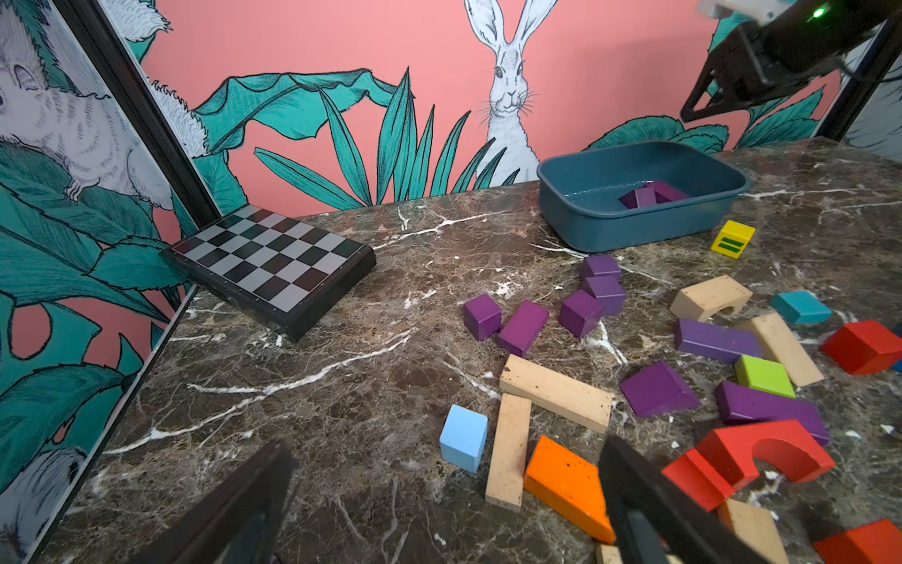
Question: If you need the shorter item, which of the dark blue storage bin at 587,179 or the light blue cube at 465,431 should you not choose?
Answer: the dark blue storage bin

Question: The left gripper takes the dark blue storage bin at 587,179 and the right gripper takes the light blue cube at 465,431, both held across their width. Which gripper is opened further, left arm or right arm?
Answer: left arm

